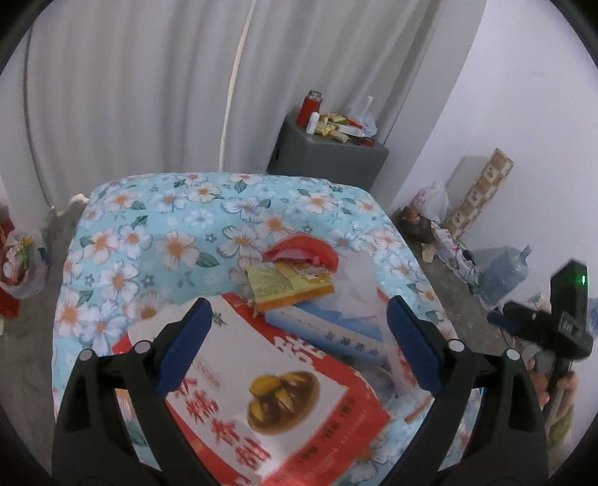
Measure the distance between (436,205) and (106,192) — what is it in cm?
167.5

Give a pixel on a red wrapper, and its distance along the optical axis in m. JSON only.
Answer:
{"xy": [302, 250], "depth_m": 0.260}

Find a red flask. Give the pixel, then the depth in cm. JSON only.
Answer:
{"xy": [310, 108], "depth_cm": 94.3}

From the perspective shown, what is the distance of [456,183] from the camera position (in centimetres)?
140.5

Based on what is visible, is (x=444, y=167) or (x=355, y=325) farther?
(x=444, y=167)

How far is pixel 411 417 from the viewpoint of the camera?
0.640ft

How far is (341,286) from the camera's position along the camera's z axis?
0.235m

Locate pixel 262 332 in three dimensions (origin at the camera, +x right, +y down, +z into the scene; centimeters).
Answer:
(-3.3, 8.5, 19.6)

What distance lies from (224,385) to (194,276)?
161 millimetres

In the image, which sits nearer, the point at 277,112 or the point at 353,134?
the point at 277,112

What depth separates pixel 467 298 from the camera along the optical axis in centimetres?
109.6

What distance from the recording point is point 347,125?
1087 mm

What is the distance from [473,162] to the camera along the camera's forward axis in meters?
1.258

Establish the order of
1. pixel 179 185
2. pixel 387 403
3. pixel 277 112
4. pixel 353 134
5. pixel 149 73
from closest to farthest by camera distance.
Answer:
pixel 387 403 → pixel 179 185 → pixel 149 73 → pixel 277 112 → pixel 353 134

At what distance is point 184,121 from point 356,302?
1.008 metres

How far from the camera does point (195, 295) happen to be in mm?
246

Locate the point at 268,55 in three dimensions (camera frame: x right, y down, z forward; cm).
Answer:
(-12.8, -76.4, 72.7)

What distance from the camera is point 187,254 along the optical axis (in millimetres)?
280

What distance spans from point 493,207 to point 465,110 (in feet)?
2.226
